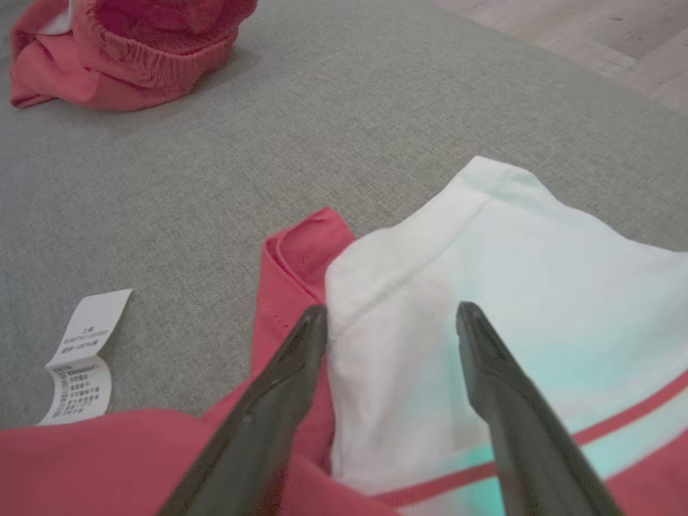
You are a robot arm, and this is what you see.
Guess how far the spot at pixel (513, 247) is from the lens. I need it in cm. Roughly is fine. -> Approx. 13 cm.
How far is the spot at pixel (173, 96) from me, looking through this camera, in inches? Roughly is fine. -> Approx. 10 in.
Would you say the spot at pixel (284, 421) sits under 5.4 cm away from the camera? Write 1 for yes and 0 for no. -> 0
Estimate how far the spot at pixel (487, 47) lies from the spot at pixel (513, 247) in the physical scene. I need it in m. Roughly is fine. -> Approx. 0.17 m.
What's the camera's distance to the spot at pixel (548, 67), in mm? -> Approx. 212 mm.
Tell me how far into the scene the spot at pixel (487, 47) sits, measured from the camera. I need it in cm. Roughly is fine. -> Approx. 23 cm.
